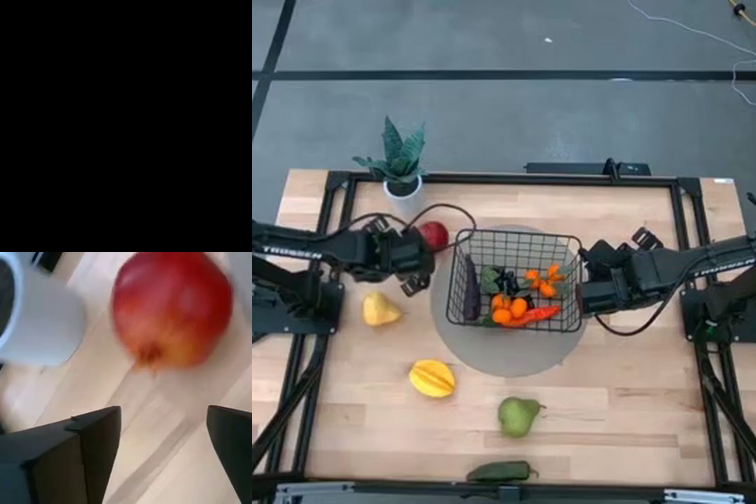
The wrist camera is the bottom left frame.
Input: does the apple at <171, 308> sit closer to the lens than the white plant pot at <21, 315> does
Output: Yes.
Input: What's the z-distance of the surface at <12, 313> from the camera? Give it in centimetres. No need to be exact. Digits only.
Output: 18
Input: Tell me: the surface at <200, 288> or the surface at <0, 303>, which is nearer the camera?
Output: surface at <200, 288>
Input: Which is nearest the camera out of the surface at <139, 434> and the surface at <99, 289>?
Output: surface at <139, 434>
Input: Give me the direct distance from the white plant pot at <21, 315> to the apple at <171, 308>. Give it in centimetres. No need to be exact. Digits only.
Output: 12
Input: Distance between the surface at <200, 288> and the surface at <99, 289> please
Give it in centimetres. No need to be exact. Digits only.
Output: 15
